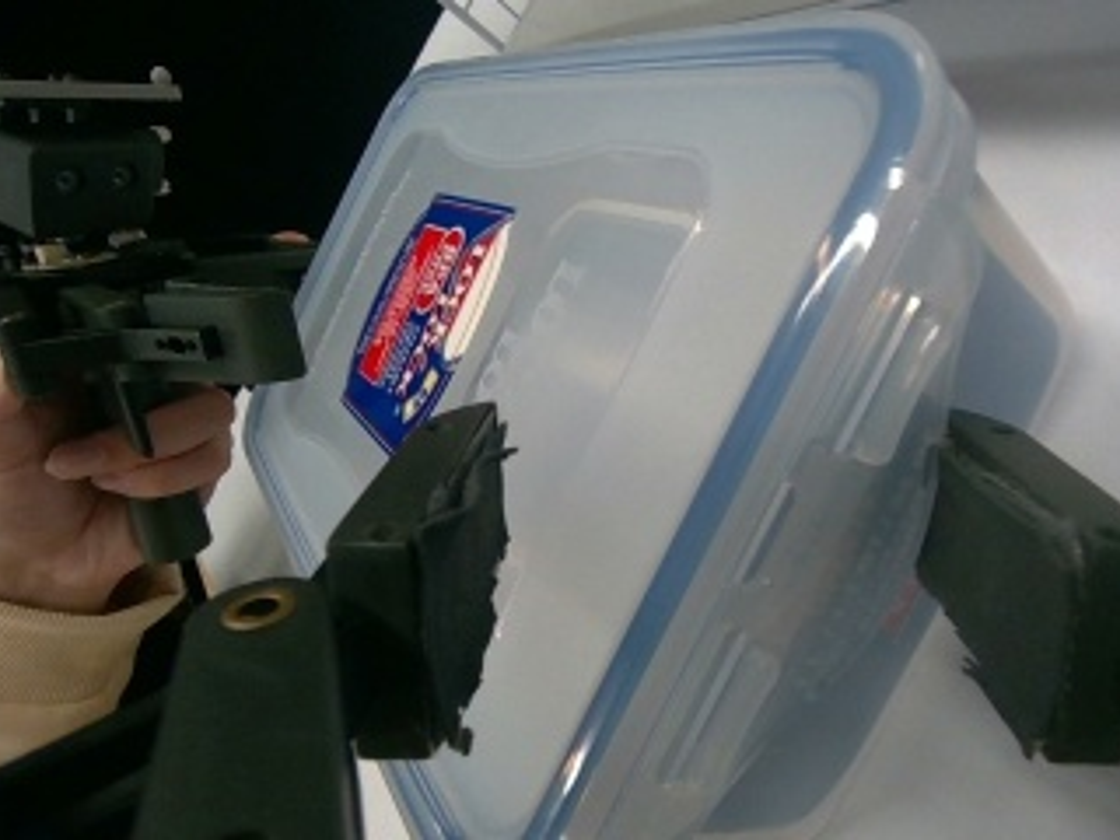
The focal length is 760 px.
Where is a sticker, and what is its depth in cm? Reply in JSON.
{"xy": [428, 316], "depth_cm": 15.4}
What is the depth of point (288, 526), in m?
0.17
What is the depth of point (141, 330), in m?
0.19
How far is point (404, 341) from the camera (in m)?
0.16
